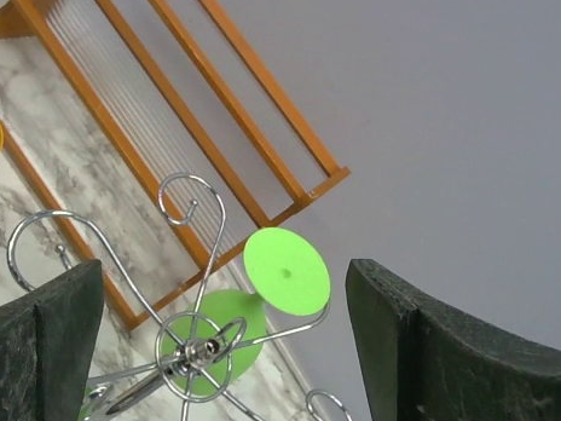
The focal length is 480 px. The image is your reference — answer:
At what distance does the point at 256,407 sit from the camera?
688mm

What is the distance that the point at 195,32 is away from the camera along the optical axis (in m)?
0.592

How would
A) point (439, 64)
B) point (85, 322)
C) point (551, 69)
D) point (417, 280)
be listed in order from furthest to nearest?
point (417, 280) → point (439, 64) → point (551, 69) → point (85, 322)

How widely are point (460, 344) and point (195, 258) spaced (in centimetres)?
48.5

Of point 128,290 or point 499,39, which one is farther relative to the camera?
point 128,290

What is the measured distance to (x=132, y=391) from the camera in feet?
0.972

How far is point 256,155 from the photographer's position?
0.667 metres

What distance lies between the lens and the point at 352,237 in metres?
0.670

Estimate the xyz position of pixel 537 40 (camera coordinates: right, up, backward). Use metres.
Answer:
(0.258, 0.171, -0.492)

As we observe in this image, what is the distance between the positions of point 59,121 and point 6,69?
108mm

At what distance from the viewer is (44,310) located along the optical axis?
0.327 feet

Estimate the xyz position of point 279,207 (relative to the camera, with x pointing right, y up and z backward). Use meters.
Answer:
(-0.002, 0.004, -0.693)

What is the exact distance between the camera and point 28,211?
0.599 metres

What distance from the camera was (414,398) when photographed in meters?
0.096

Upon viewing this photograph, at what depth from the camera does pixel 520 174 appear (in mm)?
533

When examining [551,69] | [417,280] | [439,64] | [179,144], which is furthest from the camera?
[179,144]

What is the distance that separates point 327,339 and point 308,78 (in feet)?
1.274

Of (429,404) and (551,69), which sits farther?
(551,69)

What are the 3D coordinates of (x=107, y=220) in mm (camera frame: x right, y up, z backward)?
(-250, -15, -669)

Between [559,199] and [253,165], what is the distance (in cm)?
36.9

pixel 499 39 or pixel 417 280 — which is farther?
pixel 417 280

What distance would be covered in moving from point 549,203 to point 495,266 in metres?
0.095

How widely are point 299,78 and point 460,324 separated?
592mm
